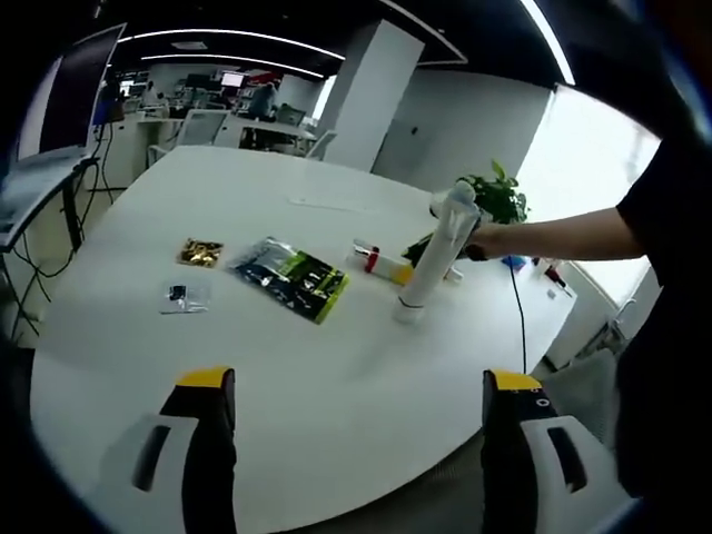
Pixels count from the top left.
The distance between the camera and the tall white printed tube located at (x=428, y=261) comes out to 28.7 centimetres.
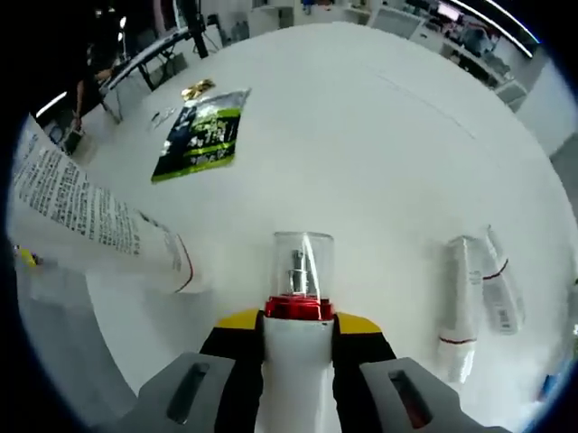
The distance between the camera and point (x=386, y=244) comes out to 13.7 centimetres.
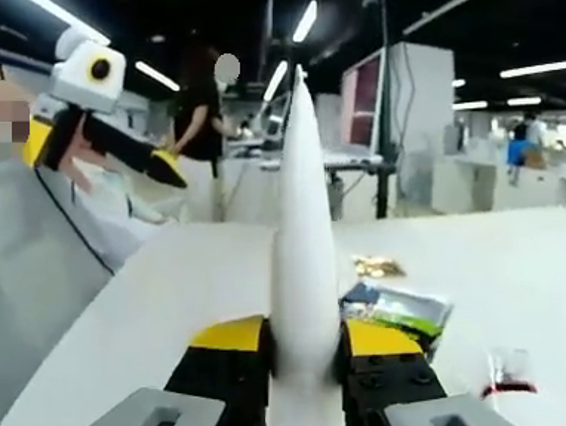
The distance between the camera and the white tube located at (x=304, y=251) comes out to 10.0 centimetres.
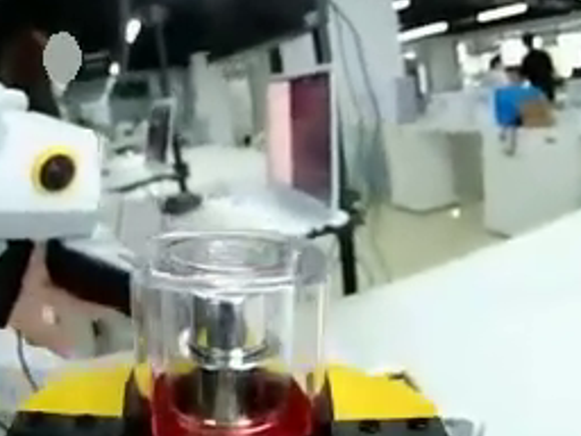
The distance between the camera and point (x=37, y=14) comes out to 444.4 centimetres.
